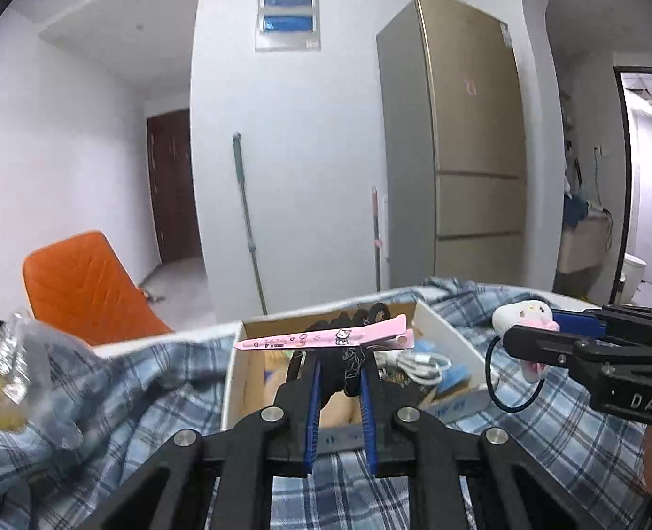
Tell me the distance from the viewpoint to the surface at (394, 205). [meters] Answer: 1.377 m
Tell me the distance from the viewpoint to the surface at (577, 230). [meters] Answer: 1.289 m
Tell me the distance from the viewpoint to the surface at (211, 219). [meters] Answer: 1.291 m
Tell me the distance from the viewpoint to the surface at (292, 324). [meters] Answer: 0.360 m
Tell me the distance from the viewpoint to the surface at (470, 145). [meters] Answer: 0.948 m
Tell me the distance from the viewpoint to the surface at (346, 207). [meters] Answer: 1.431 m
